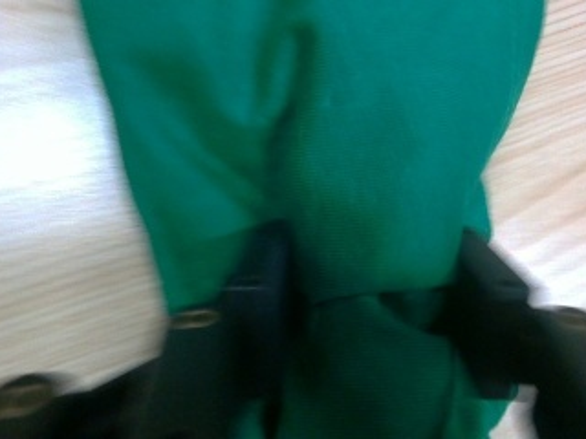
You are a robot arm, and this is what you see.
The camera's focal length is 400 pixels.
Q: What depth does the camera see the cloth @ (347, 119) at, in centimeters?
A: 9.0 centimeters
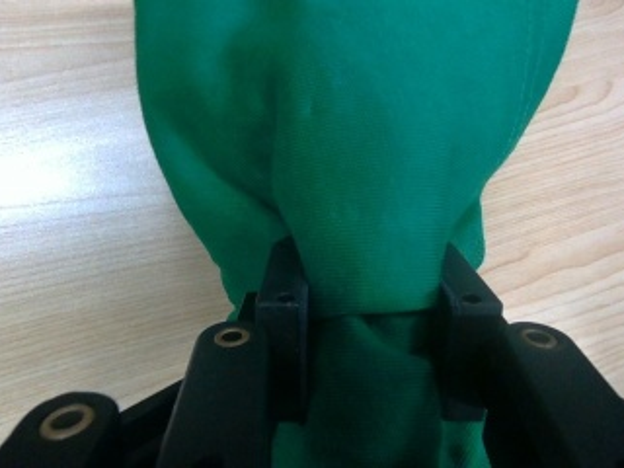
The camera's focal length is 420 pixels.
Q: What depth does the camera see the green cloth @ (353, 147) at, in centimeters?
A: 8.0 centimeters
